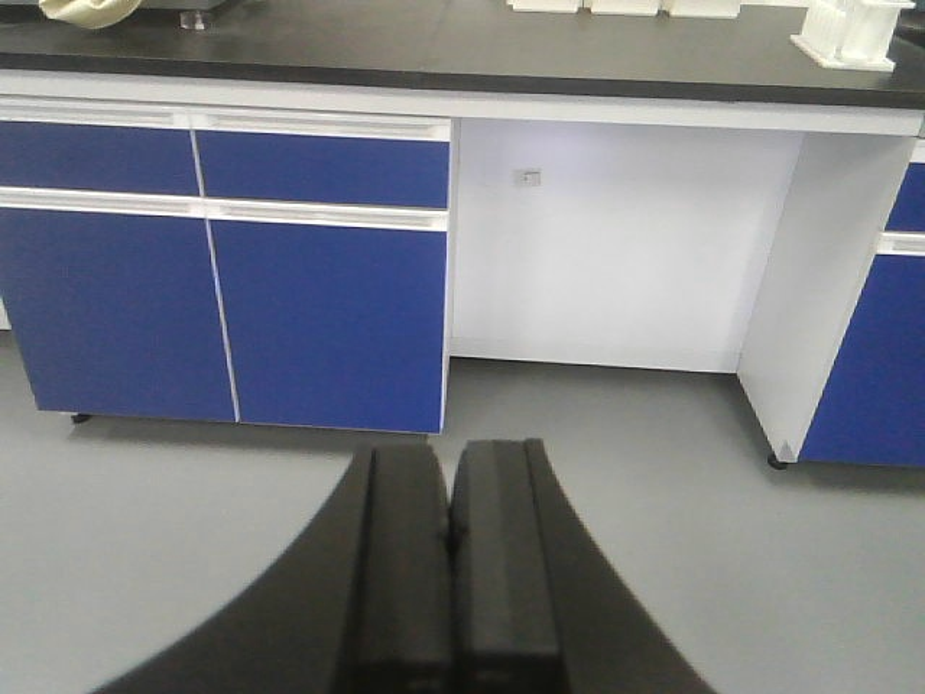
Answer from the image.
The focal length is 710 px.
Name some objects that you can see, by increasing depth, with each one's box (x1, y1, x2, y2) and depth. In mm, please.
white plastic box: [792, 0, 915, 72], 1057 mm
blue and white cabinet: [0, 104, 449, 432], 1179 mm
blue and white cabinet: [799, 145, 925, 466], 1231 mm
white wall socket: [513, 168, 542, 187], 1427 mm

